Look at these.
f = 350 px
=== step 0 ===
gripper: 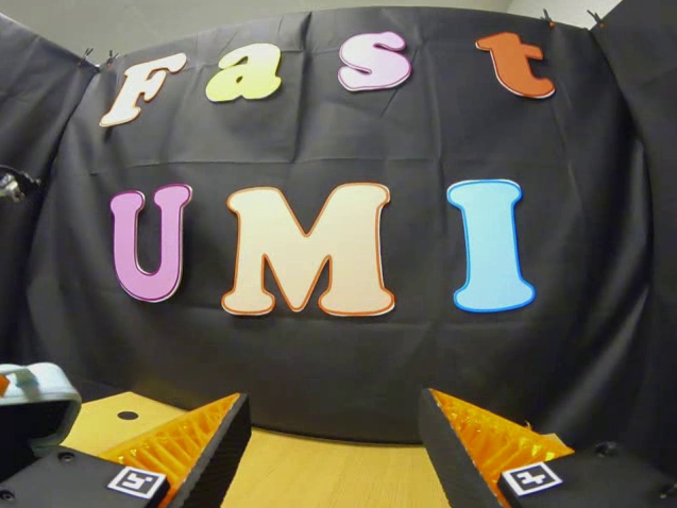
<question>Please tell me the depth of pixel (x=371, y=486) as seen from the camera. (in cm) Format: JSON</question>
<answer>{"answer_cm": 48.1}</answer>
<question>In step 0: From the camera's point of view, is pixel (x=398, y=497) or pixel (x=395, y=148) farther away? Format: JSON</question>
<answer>{"answer": "pixel (x=395, y=148)"}</answer>
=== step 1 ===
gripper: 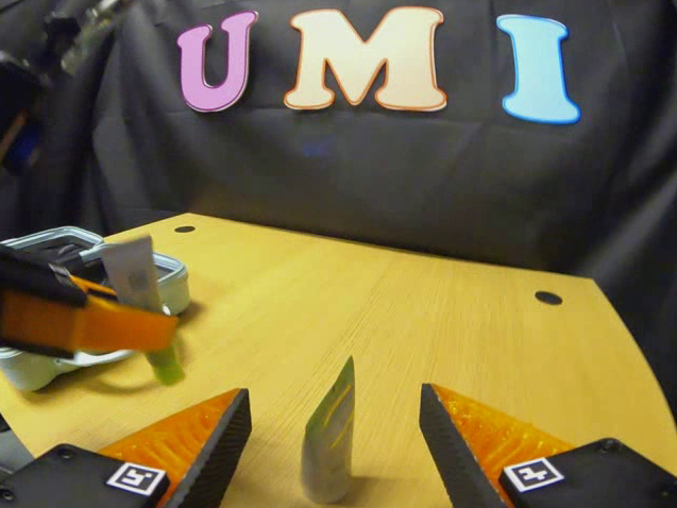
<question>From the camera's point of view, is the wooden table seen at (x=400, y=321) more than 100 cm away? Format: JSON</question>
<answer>{"answer": false}</answer>
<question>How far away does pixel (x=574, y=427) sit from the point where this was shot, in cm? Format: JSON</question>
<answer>{"answer_cm": 26.2}</answer>
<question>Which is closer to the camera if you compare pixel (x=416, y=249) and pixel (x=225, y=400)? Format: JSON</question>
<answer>{"answer": "pixel (x=225, y=400)"}</answer>
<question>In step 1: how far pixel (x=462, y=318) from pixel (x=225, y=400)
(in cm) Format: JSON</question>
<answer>{"answer_cm": 44.9}</answer>
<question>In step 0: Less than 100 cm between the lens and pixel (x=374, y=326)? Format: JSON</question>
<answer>{"answer": true}</answer>
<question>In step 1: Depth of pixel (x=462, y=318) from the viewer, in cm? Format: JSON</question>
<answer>{"answer_cm": 50.5}</answer>
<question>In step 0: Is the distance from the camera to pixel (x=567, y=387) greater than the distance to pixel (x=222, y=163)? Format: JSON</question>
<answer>{"answer": false}</answer>
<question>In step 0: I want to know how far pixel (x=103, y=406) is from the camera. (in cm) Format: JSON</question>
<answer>{"answer_cm": 64.8}</answer>
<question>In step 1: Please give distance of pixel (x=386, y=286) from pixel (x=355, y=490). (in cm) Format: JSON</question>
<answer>{"answer_cm": 41.9}</answer>
